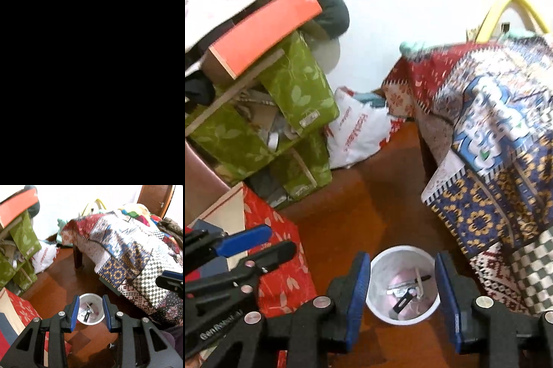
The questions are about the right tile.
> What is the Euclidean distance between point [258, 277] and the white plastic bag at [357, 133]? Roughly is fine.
79 centimetres
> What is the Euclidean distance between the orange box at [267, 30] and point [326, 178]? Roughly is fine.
64 centimetres
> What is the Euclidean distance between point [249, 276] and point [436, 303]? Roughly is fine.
42 centimetres
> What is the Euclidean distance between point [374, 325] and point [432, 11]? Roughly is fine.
129 centimetres
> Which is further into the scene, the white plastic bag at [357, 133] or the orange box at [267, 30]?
the white plastic bag
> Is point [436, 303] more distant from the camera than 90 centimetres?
no
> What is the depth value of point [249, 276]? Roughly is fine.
13 centimetres
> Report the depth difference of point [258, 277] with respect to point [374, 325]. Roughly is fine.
-47 centimetres
